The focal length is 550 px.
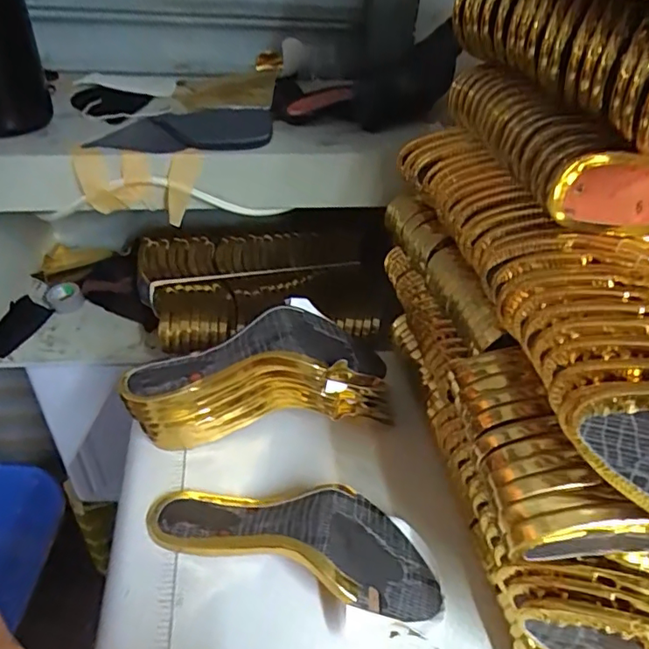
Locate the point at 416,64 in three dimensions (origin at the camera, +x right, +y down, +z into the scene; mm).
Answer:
(111, -312, 656)

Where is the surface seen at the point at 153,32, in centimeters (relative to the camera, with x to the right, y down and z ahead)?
(-23.0, -39.3, 73.6)

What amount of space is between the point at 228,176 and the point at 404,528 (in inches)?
14.94

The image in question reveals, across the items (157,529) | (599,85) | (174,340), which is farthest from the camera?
(174,340)

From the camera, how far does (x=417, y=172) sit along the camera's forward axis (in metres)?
0.495

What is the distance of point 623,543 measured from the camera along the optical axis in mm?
311

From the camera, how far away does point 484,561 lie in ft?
1.471

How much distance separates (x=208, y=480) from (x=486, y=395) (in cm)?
27.4

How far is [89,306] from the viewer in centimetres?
78.4

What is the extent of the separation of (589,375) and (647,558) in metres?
0.137

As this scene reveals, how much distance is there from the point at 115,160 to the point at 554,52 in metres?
0.423

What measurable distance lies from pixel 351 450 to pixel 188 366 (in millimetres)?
186

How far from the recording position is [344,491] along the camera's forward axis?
1.506 ft

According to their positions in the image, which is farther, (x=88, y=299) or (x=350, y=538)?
(x=88, y=299)

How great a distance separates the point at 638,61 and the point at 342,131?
363 millimetres

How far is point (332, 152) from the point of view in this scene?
564 mm

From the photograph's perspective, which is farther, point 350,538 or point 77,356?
point 77,356

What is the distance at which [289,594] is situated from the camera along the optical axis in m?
0.440

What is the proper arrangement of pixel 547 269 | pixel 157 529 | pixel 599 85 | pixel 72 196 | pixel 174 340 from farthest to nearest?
pixel 174 340, pixel 72 196, pixel 157 529, pixel 547 269, pixel 599 85

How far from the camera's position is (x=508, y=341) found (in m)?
0.393

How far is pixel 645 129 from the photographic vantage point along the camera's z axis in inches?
10.29

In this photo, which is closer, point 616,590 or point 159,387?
point 616,590

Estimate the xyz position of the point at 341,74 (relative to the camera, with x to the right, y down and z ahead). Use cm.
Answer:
(2.3, -34.3, 75.2)
